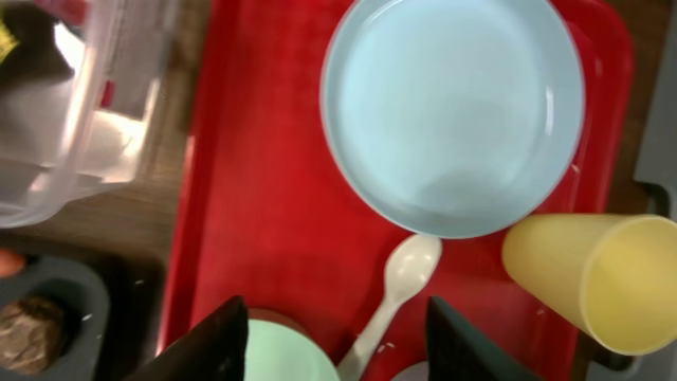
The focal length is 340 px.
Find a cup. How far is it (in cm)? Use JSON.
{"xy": [617, 289], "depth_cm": 22.1}
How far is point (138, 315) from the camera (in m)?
0.23
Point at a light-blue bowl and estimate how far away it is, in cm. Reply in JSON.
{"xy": [452, 79], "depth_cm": 24.5}
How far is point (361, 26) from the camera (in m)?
0.23
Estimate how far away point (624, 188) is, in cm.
27.5
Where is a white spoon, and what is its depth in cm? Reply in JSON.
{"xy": [415, 257], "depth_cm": 24.0}
